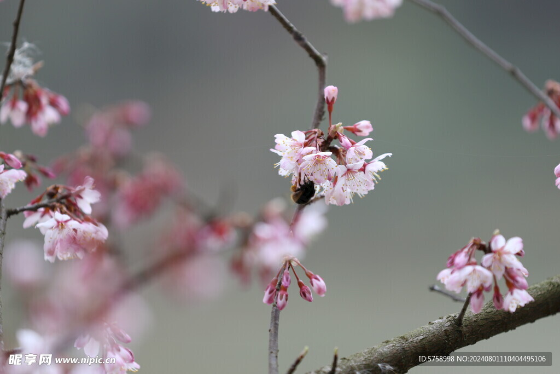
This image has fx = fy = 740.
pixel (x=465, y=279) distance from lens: 0.44 meters.
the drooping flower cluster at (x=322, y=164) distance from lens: 0.44 meters.
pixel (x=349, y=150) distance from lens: 0.44 meters.
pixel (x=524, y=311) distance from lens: 0.50 meters.
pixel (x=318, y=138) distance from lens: 0.45 meters.
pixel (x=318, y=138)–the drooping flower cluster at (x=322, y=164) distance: 0.02 meters.
